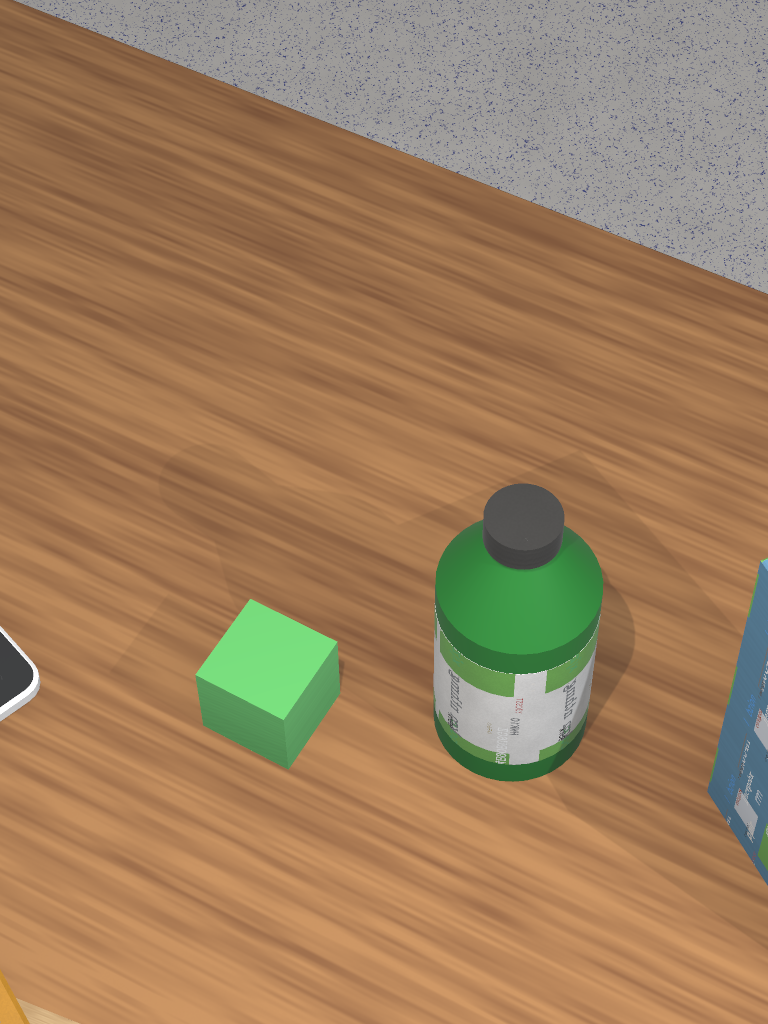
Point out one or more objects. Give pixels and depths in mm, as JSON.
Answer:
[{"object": "cube", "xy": [269, 683], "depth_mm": 914}]

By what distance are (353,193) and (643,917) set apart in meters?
0.408

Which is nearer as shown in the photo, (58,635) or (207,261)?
(58,635)

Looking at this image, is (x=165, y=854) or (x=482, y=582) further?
(x=165, y=854)

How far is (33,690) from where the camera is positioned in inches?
37.57

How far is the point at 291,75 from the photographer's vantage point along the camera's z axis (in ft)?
7.983

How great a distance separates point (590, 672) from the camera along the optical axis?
0.900 meters

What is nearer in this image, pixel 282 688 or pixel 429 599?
pixel 282 688

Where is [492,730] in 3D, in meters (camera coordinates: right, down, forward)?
(0.043, 0.088, 0.901)

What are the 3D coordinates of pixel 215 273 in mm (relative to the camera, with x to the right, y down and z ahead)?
(-82, -116, 1093)

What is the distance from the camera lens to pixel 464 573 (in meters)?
0.853

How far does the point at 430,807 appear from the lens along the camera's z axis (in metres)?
0.928

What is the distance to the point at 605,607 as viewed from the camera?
982 mm

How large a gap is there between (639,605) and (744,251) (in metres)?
1.361

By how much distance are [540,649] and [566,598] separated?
0.022m

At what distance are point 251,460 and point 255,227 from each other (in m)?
0.142

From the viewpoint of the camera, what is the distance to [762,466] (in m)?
1.024

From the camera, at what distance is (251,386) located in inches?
41.48
